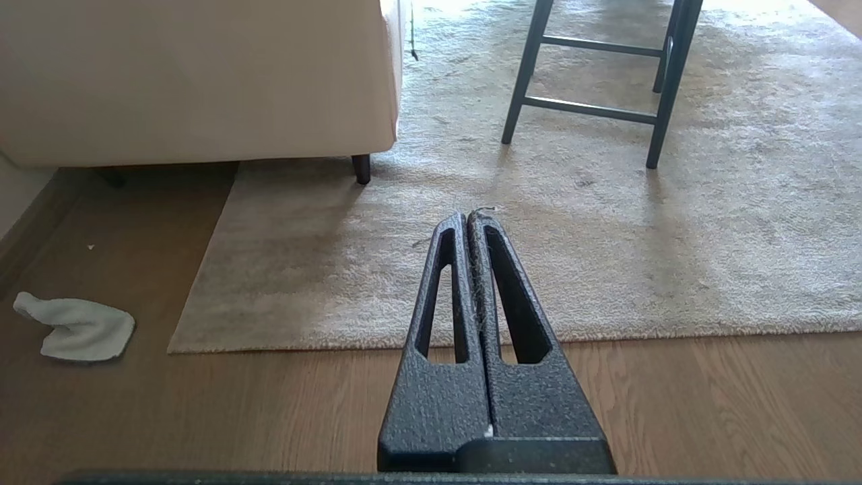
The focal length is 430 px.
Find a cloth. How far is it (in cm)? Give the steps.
Position in the image: (77, 327)
Endpoints: (68, 360), (76, 299)
Size in the image = √((76 - 68)² + (360 - 299)²) = 62 px
Actual size ≈ 11.7 cm
Depth = focal length · actual size / size in the image = 430 · 11.7 / 62 = 81.1 cm
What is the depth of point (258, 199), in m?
1.07
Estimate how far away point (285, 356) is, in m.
0.81
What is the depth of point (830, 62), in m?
1.37
